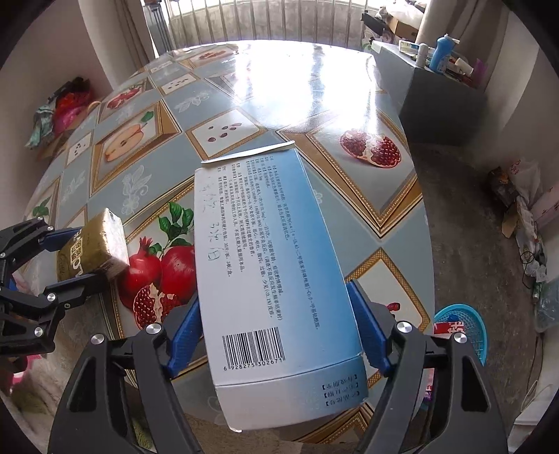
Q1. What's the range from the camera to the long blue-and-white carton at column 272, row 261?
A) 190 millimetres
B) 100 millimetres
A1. B)

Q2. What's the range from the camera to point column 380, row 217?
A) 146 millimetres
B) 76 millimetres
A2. A)

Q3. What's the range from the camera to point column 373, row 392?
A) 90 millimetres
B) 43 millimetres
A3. A)

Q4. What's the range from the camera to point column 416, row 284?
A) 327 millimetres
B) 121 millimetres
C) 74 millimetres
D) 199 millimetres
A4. B)

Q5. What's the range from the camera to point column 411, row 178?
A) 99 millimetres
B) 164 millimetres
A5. B)

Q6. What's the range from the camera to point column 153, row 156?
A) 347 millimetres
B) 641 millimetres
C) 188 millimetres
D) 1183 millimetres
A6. C)

